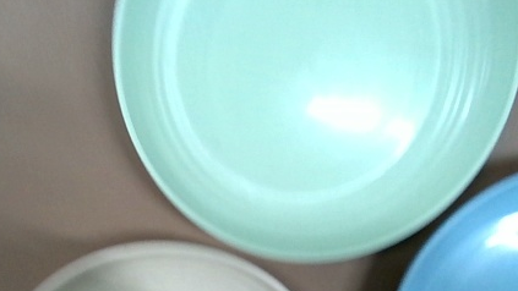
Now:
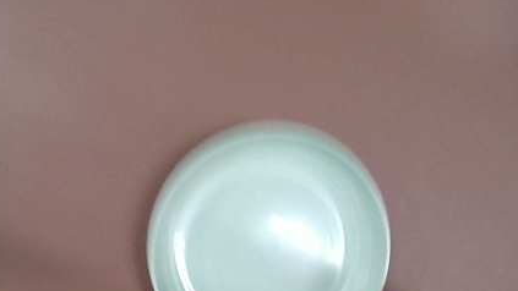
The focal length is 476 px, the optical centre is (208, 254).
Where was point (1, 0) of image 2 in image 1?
out of view
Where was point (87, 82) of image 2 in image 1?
out of view
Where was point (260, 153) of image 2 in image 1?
out of view
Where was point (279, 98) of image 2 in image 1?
out of view
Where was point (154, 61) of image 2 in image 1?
out of view
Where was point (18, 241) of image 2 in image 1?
out of view
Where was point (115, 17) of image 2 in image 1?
out of view
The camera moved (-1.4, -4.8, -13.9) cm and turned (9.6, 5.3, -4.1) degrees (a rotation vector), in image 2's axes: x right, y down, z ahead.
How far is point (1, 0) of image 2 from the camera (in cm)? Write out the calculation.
Same point in image 1: out of view, so can't triangulate
Depth ≈ 35.6 cm
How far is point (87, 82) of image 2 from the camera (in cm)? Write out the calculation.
Same point in image 1: out of view, so can't triangulate
Depth ≈ 37.1 cm
